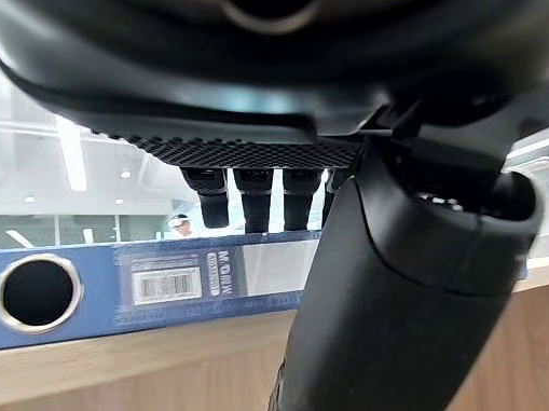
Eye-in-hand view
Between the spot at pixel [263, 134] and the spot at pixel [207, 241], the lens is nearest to the spot at pixel [263, 134].
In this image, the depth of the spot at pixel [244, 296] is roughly 16.2 centimeters.
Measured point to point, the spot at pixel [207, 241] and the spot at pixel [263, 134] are 10.5 centimeters apart.
